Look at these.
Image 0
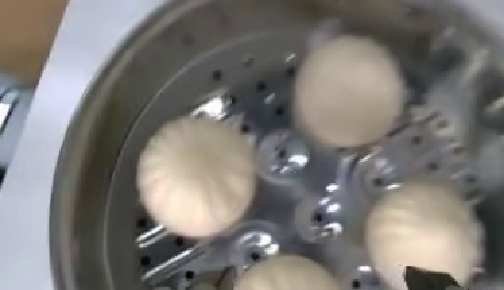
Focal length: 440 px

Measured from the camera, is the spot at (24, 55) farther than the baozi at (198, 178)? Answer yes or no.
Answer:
Yes.
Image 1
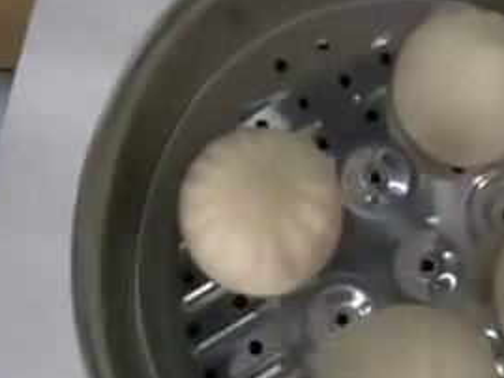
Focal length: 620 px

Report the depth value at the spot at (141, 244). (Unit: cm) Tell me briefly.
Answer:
Estimated at 29.4 cm.
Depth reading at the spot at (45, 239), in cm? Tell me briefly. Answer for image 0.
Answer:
43.9 cm or so.
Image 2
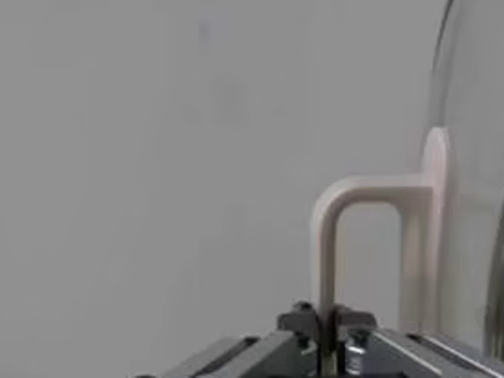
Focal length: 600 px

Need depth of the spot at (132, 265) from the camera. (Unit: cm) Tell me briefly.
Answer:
About 56.6 cm.
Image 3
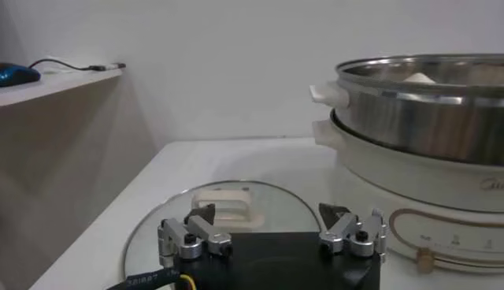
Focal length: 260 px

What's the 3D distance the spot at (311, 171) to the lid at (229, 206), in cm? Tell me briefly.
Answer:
Approximately 22.9 cm.
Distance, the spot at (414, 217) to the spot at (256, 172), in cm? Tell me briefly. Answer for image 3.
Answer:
Looks like 31.6 cm.
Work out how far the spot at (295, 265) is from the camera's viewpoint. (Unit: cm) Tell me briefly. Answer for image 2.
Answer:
Somewhere near 55.3 cm.
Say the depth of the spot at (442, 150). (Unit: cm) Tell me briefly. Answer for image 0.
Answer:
31.0 cm.
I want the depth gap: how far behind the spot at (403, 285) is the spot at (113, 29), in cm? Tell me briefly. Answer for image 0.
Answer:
Around 23.8 cm, I think.
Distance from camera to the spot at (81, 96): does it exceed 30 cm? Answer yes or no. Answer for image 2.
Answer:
Yes.
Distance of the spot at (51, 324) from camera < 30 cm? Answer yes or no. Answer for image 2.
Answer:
No.
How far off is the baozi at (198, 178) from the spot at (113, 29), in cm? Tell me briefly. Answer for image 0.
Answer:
Looks like 30.0 cm.
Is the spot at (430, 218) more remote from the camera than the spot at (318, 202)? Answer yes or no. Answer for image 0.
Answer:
No.
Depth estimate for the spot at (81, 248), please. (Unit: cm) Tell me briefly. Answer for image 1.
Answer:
Approximately 24.1 cm.
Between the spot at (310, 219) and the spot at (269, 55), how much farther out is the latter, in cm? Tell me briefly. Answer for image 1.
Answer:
5.4 cm.
